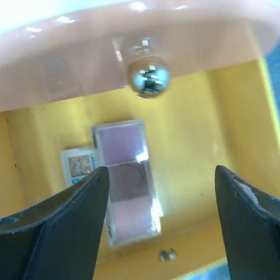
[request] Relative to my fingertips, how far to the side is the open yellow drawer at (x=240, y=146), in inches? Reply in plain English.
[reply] The horizontal offset in the image from the tool tip to the open yellow drawer at (x=240, y=146) is 3.1in right.
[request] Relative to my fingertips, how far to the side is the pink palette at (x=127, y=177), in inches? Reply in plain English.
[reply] The horizontal offset in the image from the tool tip to the pink palette at (x=127, y=177) is 1.2in left.
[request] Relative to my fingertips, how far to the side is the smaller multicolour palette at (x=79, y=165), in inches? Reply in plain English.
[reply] The horizontal offset in the image from the tool tip to the smaller multicolour palette at (x=79, y=165) is 2.8in left.
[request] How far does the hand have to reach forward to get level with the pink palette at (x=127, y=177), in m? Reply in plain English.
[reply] The pink palette at (x=127, y=177) lies ahead of the gripper tips, along the gripper axis, by 0.034m.
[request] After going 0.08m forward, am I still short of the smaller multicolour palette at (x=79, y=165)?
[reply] Nope
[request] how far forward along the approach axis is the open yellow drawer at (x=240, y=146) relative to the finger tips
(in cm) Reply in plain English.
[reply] The remaining forward travel before the fingers are even with the open yellow drawer at (x=240, y=146) is 7.4cm.
